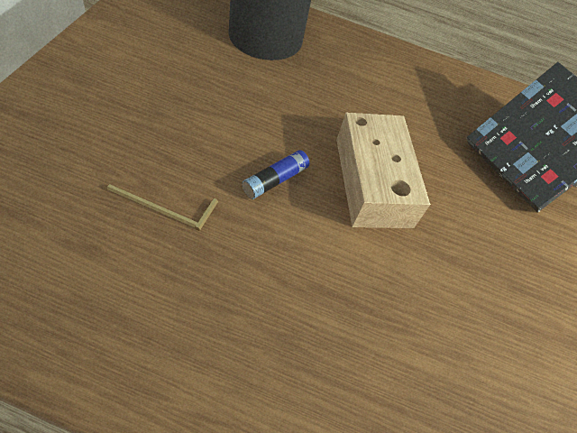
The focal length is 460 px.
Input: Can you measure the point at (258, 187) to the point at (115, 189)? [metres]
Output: 0.119
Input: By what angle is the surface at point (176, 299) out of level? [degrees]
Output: 0
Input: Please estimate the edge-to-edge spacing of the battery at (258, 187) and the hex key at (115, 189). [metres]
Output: 0.025
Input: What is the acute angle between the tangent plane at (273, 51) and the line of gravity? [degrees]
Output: 0
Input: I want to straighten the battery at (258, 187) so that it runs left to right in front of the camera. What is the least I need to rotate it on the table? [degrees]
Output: 41
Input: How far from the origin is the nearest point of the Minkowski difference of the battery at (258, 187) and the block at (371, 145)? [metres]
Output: 0.034
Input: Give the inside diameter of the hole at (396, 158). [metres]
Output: 0.009
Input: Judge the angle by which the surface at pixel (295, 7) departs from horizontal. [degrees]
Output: 90
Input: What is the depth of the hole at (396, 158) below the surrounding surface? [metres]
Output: 0.005
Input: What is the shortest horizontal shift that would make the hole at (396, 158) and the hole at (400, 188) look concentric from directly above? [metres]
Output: 0.033
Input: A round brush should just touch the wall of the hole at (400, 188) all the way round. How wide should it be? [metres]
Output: 0.017
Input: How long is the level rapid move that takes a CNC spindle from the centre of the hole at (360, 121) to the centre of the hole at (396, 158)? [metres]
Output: 0.050
